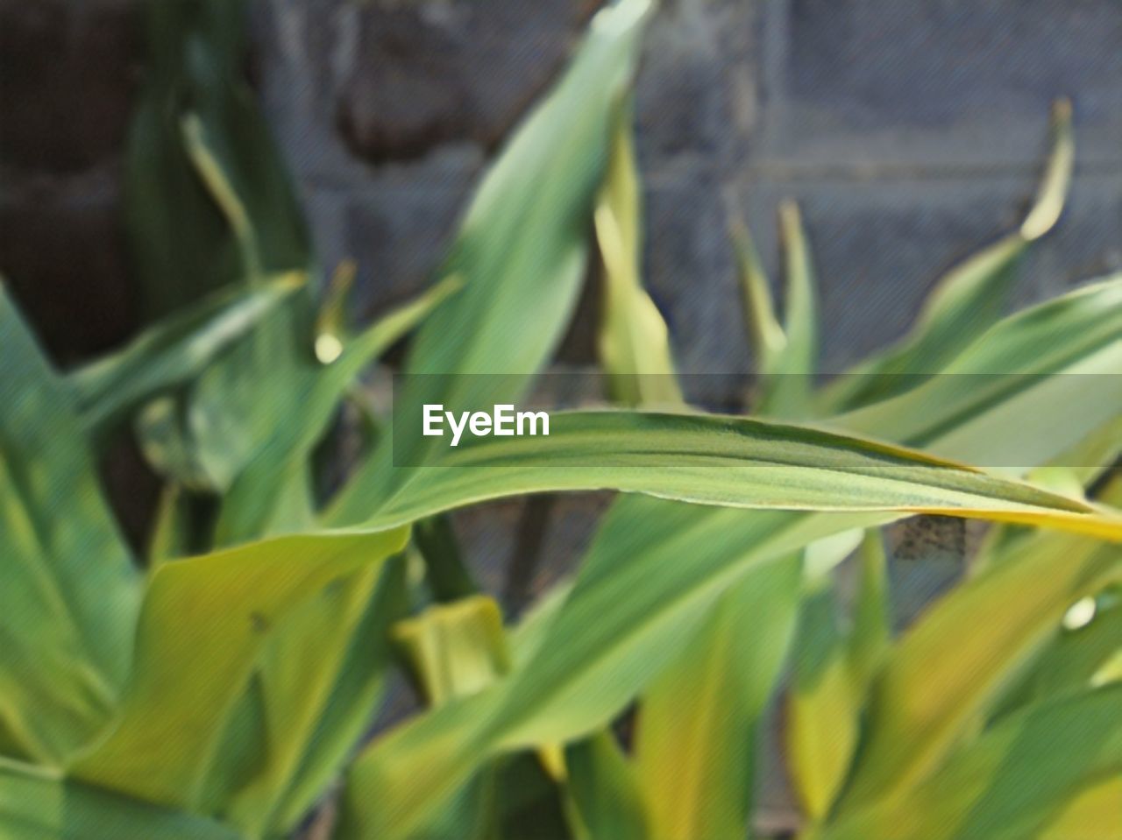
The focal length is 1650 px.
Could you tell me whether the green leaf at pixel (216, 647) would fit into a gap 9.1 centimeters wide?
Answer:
yes
